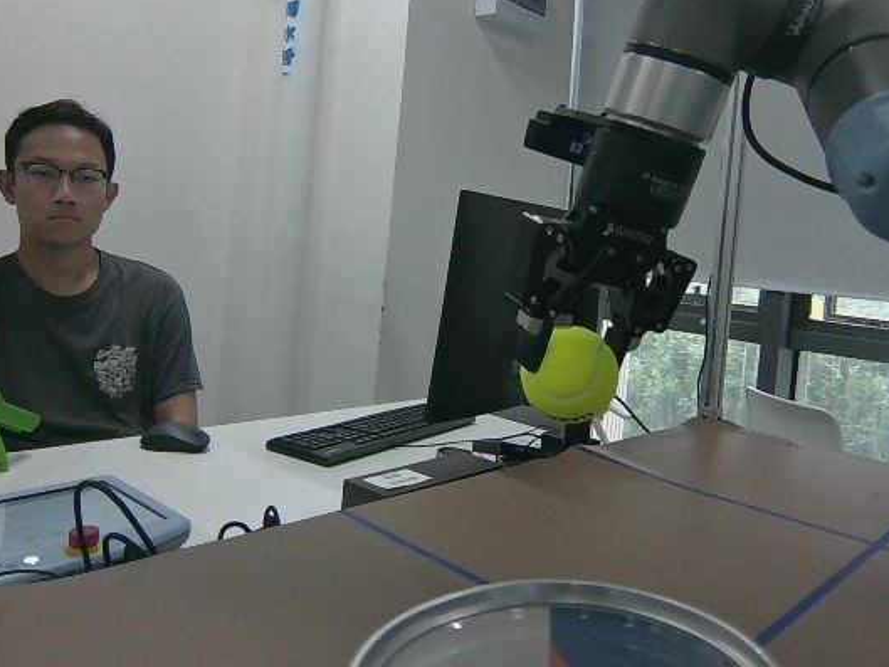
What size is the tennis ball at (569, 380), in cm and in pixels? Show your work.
Physical size ≈ 6.2 cm
Opposite edges: (543, 413), (602, 341)
Size in pixels = √((602 - 543)² + (413 - 341)²) = 93 px
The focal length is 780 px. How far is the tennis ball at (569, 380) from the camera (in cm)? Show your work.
Distance from the camera = focal length · physical size / size in pixels = 780 · 6.2 / 93 = 52.0 cm
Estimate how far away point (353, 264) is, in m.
2.47
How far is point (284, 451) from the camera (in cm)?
127.7
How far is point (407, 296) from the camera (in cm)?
247.5
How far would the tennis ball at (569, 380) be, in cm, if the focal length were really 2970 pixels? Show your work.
Distance from the camera = focal length · physical size / size in pixels = 2970 · 6.2 / 93 = 198.0 cm
